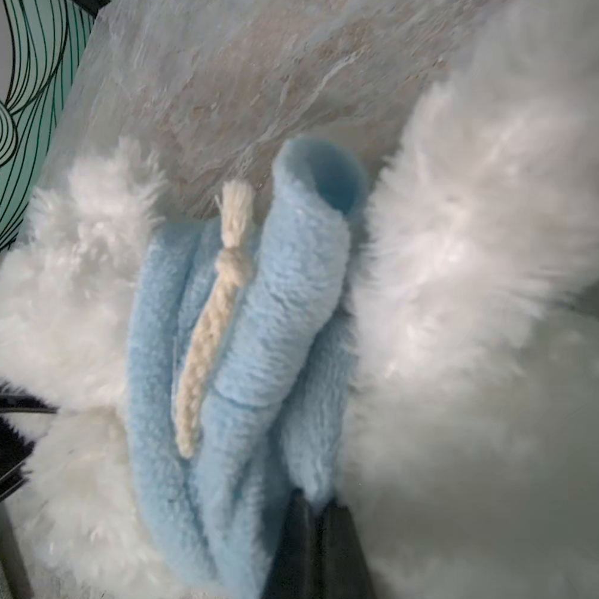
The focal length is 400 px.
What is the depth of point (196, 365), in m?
0.087
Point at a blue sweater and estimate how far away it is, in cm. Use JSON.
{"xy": [214, 500], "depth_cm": 8.5}
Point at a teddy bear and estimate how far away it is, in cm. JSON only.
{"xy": [150, 308], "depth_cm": 9.5}
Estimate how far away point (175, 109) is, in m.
0.389
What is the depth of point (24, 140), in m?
0.613
